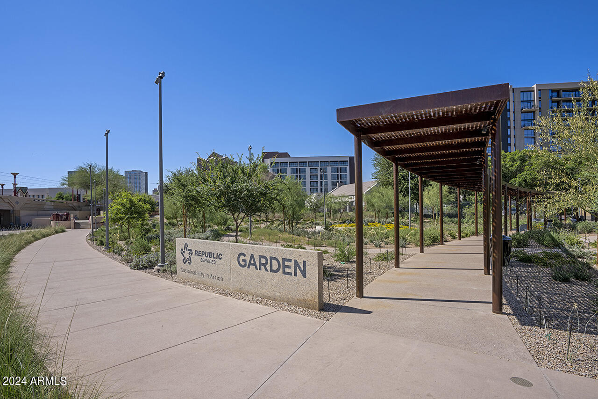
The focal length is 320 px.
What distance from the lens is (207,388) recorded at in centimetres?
361

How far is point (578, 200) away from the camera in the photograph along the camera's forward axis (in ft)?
36.1

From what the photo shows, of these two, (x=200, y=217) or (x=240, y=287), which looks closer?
(x=240, y=287)

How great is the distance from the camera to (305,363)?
415 cm

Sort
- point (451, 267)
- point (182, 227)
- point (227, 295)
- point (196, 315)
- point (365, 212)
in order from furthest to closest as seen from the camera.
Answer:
point (365, 212) > point (182, 227) > point (451, 267) > point (227, 295) > point (196, 315)

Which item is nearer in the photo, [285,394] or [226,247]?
[285,394]

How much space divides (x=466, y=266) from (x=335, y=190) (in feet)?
207

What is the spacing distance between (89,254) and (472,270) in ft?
55.2

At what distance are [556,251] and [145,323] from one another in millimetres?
14125

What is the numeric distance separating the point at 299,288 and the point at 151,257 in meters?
8.22

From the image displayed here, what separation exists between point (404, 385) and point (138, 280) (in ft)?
27.5

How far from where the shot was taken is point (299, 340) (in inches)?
192

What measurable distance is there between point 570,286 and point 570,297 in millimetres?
1138

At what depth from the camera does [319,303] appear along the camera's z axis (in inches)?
246

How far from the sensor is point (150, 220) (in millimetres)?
42469

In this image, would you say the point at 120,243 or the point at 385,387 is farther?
the point at 120,243

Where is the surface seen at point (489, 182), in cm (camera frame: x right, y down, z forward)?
(577, -52, 979)

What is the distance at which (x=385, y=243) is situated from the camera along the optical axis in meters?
17.8

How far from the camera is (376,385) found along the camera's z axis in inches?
142

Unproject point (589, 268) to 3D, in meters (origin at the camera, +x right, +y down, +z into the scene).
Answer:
(8.63, 2.04, 9.60)

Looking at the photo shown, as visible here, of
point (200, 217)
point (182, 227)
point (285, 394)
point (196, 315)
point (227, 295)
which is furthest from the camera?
point (182, 227)

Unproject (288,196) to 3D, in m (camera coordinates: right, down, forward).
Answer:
(-0.96, -0.30, 29.58)

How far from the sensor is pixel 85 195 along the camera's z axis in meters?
78.1
